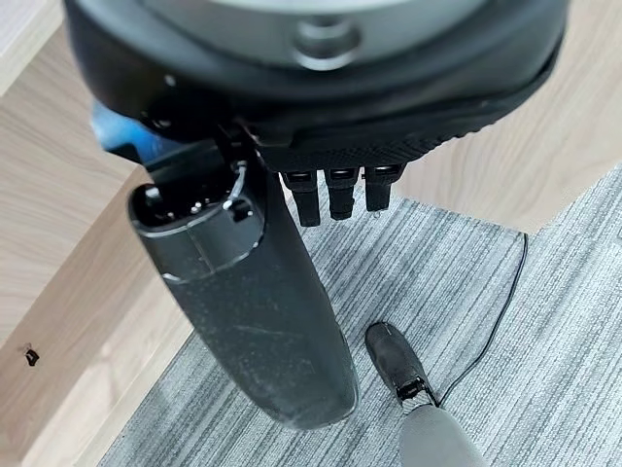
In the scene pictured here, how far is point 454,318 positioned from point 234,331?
1.803 ft

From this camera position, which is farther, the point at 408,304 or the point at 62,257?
the point at 62,257

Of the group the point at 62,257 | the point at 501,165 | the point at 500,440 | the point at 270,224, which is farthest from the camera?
the point at 62,257

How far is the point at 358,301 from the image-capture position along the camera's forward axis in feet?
1.85

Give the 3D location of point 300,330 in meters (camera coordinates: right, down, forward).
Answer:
(-0.002, 0.023, 0.078)

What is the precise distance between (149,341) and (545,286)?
732mm

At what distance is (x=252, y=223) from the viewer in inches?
2.49

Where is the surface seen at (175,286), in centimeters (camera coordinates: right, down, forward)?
(-2.9, 0.9, 6.3)

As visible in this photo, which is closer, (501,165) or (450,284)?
(501,165)

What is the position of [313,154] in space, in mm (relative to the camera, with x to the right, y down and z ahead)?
(1, -20, 65)

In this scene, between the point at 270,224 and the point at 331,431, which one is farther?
the point at 331,431

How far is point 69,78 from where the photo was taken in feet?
1.78

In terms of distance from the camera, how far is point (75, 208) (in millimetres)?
664

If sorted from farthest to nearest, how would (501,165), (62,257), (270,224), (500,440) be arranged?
(62,257) → (500,440) → (501,165) → (270,224)

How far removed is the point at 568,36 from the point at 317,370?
248mm

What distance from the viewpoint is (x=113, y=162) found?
2.252 feet

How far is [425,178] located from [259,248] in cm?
41.9

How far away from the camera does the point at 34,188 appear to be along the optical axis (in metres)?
0.58

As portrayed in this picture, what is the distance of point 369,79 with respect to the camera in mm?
45

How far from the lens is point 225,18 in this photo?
40 mm

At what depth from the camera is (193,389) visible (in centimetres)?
57.5

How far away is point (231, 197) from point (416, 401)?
51.0 centimetres

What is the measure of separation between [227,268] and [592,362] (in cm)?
66.8
